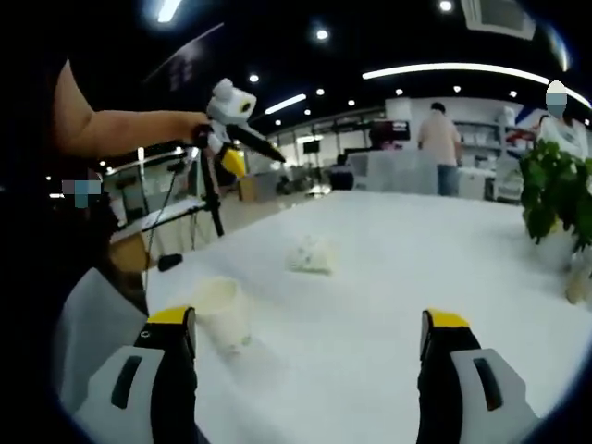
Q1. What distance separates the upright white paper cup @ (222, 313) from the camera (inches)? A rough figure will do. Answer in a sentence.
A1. The camera is separated from the upright white paper cup @ (222, 313) by 7 inches.

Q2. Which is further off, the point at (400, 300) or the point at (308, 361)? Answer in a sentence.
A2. Out of the point at (400, 300) and the point at (308, 361), the one further from the camera is the point at (400, 300).

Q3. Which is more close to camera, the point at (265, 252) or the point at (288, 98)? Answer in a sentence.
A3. Between the point at (288, 98) and the point at (265, 252), the nearer to the camera turns out to be the point at (265, 252).

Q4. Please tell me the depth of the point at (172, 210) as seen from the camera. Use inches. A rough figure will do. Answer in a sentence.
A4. Relative to the camera, the point at (172, 210) sits at a depth of 26 inches.

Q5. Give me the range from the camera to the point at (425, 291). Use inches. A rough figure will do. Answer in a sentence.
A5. Relative to the camera, the point at (425, 291) sits at a depth of 11 inches.

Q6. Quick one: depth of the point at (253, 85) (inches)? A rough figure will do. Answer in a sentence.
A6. The point at (253, 85) appears at a camera distance of 127 inches.

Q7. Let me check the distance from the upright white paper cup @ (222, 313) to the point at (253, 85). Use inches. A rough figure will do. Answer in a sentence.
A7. A straight line from the upright white paper cup @ (222, 313) to the point at (253, 85) would be 173 inches long.

